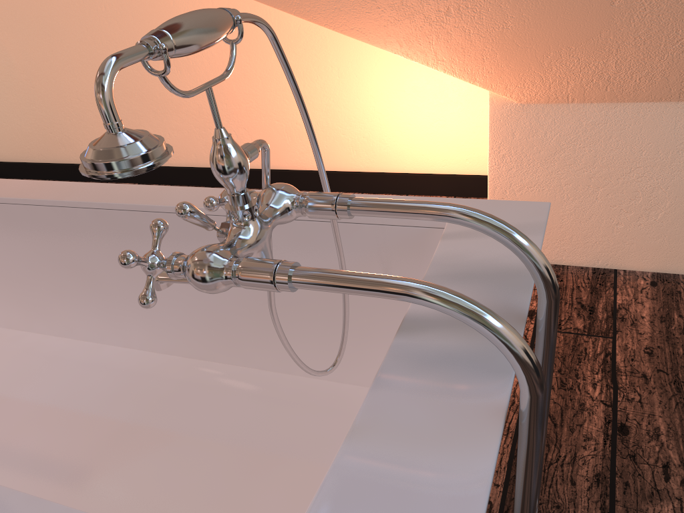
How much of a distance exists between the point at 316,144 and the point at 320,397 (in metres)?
0.57

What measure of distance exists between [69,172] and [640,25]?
295 centimetres

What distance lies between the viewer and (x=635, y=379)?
1519 mm

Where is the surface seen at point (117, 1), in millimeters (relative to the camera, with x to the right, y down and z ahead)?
(-994, -1232, 2618)

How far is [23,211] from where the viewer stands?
1269 millimetres

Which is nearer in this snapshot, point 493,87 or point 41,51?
point 493,87

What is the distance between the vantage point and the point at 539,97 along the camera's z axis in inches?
66.4

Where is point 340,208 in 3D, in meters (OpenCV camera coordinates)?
(0.00, -0.08, 0.66)

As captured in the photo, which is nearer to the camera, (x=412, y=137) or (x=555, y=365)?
(x=555, y=365)

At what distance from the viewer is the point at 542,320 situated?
67cm

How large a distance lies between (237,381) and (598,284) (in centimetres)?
124

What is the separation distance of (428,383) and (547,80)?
50.1 inches

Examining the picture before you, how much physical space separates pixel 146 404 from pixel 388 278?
87 cm

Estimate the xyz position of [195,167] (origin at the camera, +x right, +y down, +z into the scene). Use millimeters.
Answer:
(-745, -574, 3008)

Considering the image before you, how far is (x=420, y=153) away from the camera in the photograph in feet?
8.31

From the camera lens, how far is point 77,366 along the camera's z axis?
1350mm

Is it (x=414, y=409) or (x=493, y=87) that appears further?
(x=493, y=87)

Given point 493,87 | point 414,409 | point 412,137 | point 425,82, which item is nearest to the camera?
point 414,409

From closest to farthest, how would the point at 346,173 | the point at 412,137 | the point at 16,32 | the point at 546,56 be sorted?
the point at 546,56, the point at 412,137, the point at 346,173, the point at 16,32

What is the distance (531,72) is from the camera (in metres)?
1.59

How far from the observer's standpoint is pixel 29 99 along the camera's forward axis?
3.13 m

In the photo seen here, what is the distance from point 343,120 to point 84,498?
193 cm

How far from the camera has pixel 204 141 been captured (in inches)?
114
